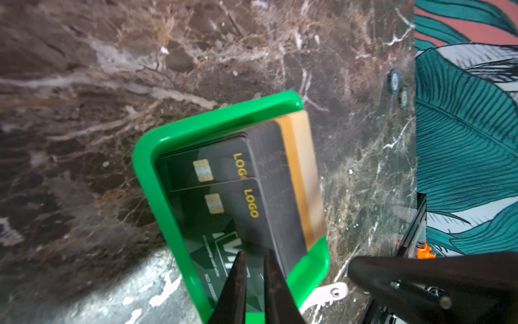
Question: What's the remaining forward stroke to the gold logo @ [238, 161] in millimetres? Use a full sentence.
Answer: The remaining forward travel before the fingers are even with the gold logo @ [238, 161] is 16mm.

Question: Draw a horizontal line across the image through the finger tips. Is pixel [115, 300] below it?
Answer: Yes.

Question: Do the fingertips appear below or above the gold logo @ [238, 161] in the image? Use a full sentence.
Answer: In the image, the fingertips are below the gold logo @ [238, 161].

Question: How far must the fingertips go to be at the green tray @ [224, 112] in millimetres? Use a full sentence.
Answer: The distance separating the green tray @ [224, 112] from the fingertips is 71mm.

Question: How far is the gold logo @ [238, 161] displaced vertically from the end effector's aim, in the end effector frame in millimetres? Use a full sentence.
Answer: To line the gripper up with the gold logo @ [238, 161] in its own frame, it must move 46mm up.

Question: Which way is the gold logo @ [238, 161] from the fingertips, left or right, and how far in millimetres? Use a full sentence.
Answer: For the fingers to line up with the gold logo @ [238, 161], the hand should shift 6mm to the left.

